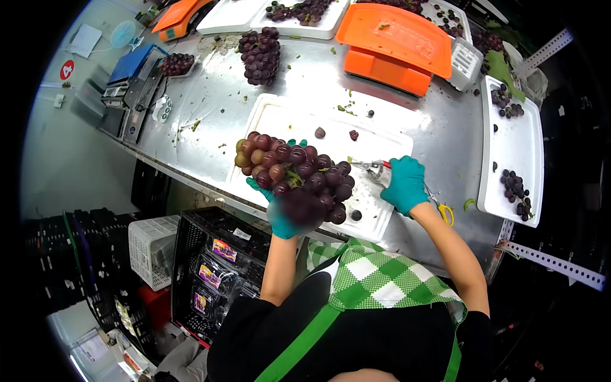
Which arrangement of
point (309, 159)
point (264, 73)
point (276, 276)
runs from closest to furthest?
point (309, 159), point (276, 276), point (264, 73)

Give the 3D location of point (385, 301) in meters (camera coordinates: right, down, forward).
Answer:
(0.072, 0.112, 0.179)

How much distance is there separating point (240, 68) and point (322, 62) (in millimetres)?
280

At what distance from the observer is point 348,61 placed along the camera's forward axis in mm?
424

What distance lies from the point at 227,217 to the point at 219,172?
0.796ft

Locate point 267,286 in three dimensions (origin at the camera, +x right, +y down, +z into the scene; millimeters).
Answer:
(-101, 181, 350)

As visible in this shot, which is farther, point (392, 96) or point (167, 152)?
point (167, 152)

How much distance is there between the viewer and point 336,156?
47.8cm

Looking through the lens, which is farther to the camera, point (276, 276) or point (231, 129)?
point (231, 129)

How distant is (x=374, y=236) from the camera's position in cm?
44.9

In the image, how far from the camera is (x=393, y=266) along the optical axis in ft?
0.728

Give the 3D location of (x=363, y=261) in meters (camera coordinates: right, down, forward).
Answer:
(0.056, 0.082, 0.231)

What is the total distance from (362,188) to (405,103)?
0.945ft

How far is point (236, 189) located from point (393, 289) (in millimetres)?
485

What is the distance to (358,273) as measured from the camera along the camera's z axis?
0.215 m

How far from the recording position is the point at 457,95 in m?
0.461

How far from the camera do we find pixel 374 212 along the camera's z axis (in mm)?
472

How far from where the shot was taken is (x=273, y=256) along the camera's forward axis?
0.372 metres

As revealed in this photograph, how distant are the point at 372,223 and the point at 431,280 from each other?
27.3 cm

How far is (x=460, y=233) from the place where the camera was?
1.540 feet

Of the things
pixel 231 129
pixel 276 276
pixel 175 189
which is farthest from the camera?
pixel 175 189

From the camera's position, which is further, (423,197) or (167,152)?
(167,152)

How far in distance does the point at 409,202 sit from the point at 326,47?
533mm
